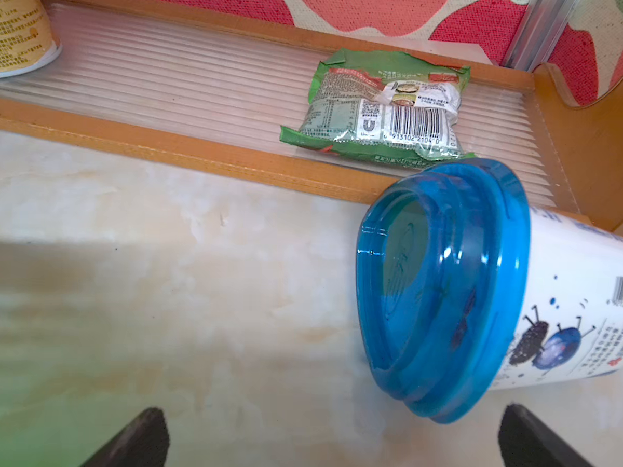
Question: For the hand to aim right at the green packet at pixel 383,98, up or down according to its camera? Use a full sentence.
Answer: From the wrist cam's viewpoint, getting the tool on the green packet at pixel 383,98 means going up.

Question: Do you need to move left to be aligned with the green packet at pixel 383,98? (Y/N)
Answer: N

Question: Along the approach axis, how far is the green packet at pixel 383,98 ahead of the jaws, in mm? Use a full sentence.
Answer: Looking down the gripper's axis, the fingertips are behind the green packet at pixel 383,98 by 193 mm.

